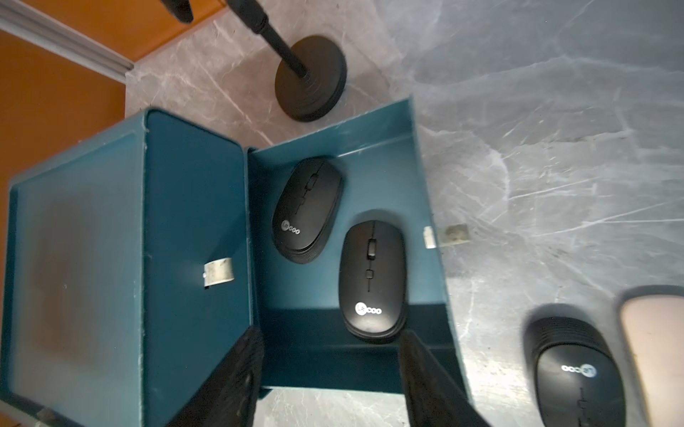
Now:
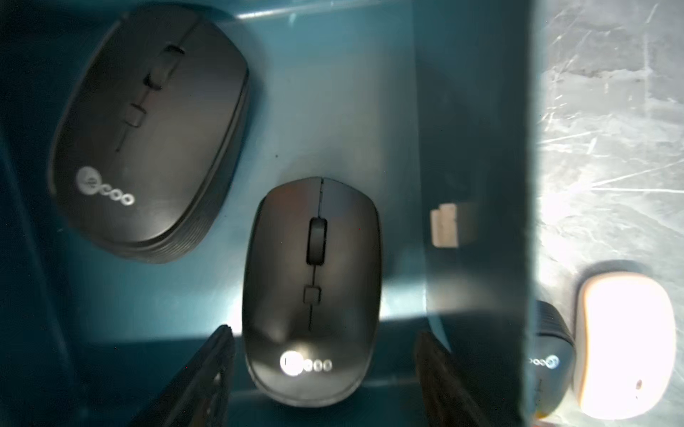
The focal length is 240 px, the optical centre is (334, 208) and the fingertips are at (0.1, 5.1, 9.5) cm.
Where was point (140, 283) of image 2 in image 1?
[294, 275]
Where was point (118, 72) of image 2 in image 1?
[296, 186]
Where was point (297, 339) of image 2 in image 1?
[363, 296]
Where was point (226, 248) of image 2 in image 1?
[330, 258]
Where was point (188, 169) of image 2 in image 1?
[318, 220]
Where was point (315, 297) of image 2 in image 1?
[371, 275]
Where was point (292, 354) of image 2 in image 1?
[361, 303]
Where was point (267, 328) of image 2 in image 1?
[349, 292]
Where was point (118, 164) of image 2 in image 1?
[295, 218]
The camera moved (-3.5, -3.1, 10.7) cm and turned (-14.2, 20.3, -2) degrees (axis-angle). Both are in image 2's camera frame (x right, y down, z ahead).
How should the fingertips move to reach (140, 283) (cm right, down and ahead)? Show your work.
In image 1: (294, 275)
Lens distortion: small, but non-square pixels can throw off triangulation
Depth: about 12.1 cm
Right of the camera: about -9.8 cm
Down from the camera: about 3.5 cm
Offset = (right, down, depth) - fingertips = (-9.8, 3.5, 12.1) - (0.1, 5.1, 9.5) = (-9.9, -1.6, 2.6) cm
Between the fingers? no
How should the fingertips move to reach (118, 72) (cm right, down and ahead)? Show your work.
In image 1: (296, 186)
Lens distortion: small
Without the rotation = (296, 186) rotated by (14.2, -20.3, 2) degrees = (195, 112)
Parallax in x = 195 - 118 = 77 px
Pixels from centre = 195 - 334 = -139 px
Depth = (focal length * move right - pixels from centre * move ahead) / parallax = (240 * (-3.5) - (-139) * 10.7) / 77 = (-840 - (-1487.3)) / 77 = 647.3 / 77 = 8.4 cm
Right of the camera: about -7.6 cm
Down from the camera: about -4.5 cm
Offset = (right, down, depth) - fingertips = (-7.6, -4.5, 8.4) - (0.1, 5.1, 9.5) = (-7.7, -9.6, -1.1) cm
Between the fingers? no
